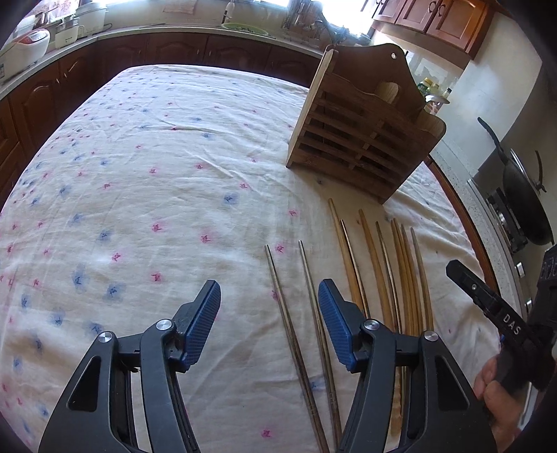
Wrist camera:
Q1. distance from camera to point 389,250? Report lengths in centimetres.
A1. around 20.9 centimeters

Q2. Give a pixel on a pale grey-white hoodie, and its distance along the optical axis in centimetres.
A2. I don't see the pale grey-white hoodie anywhere in the frame.

Q3. Locate a slatted wooden utensil holder with one point.
A3. 362,139

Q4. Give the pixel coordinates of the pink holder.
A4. There isn't a pink holder in this view.

Q5. What's the distance from my viewpoint to the table @ 156,174? Report lengths in centimetres.
A5. around 17.5 centimeters

Q6. Point 167,331 is how far from the camera? Report lengths in centimetres.
A6. around 6.9 centimeters

